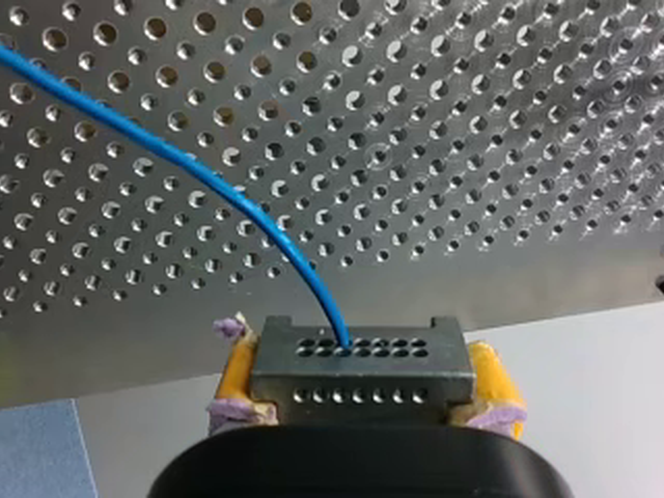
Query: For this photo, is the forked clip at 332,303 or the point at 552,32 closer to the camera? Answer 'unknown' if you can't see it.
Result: unknown
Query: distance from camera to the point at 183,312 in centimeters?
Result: 34.5 centimeters
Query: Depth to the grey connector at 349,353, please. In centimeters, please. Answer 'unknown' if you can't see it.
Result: 12.9 centimeters
